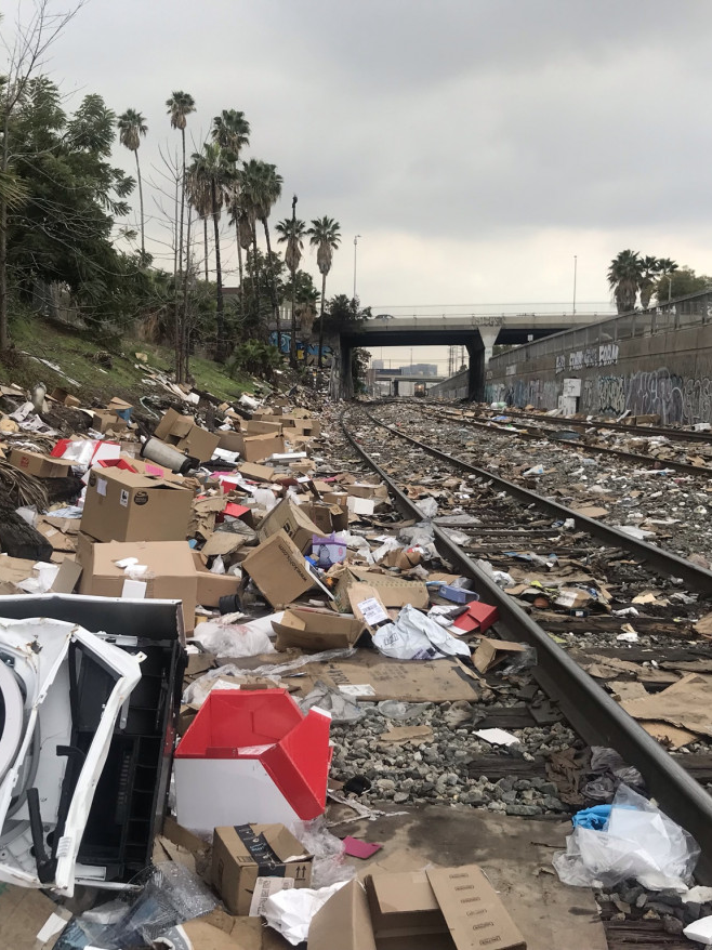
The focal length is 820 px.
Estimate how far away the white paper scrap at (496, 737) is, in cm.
396.1
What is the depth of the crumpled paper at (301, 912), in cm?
246.3
